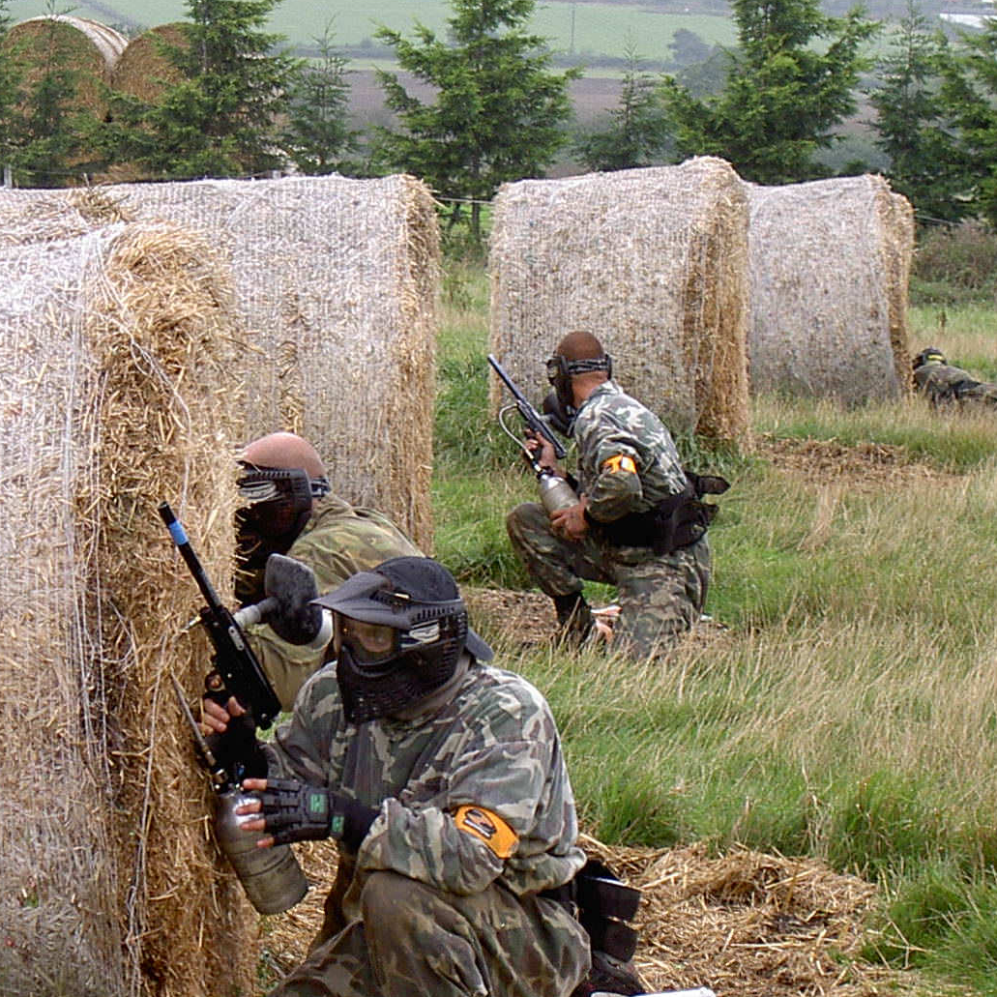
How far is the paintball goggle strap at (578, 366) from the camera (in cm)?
1900.0
